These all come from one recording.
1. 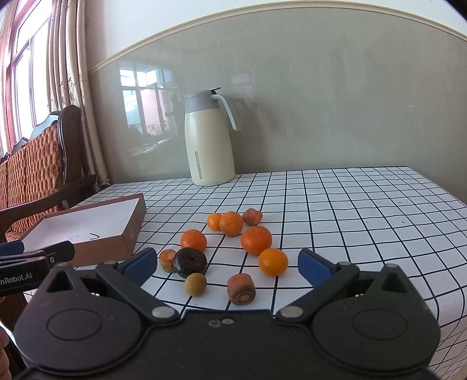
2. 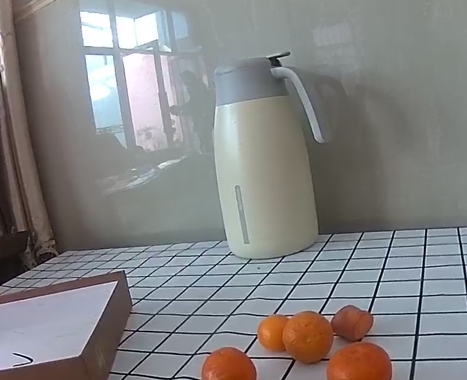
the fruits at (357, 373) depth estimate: 262 mm
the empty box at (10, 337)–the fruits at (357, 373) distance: 425 mm
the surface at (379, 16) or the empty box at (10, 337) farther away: The surface at (379, 16)
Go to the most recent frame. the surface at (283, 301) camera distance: 468 mm
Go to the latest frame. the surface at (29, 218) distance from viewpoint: 945 mm
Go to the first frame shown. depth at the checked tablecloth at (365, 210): 354 mm
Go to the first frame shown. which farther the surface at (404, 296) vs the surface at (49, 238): The surface at (49, 238)
